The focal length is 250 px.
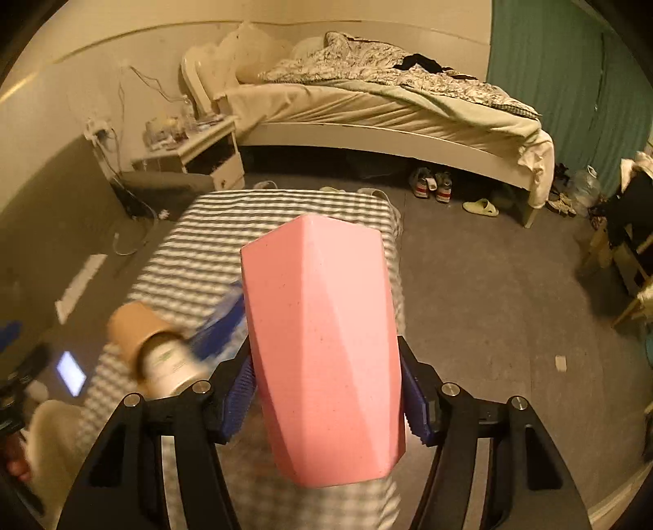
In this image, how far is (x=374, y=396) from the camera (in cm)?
7.8

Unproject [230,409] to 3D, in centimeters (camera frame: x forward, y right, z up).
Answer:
(6.7, -3.0, -4.3)

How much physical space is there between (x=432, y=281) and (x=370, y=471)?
0.991m

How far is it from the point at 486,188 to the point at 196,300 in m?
1.744

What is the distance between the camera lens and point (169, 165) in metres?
0.870

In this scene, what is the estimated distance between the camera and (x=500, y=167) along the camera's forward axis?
1.003 meters

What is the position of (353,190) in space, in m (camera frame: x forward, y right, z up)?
(1.387, 0.150, 0.480)

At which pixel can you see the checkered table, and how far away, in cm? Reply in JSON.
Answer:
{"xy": [229, 232], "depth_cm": 39.8}

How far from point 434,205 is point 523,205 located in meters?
0.653

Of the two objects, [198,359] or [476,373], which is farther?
[476,373]

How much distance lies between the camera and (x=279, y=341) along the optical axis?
0.082 m

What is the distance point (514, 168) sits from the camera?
3.174 ft

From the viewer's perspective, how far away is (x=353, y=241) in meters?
0.094

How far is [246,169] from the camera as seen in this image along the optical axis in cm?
155.0

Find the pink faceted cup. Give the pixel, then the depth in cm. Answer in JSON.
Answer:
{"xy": [323, 338], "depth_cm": 7.9}

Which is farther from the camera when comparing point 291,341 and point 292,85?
point 292,85

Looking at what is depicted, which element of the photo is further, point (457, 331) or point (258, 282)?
point (457, 331)

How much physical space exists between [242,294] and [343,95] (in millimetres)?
1194

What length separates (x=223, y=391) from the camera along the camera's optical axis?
0.070 metres
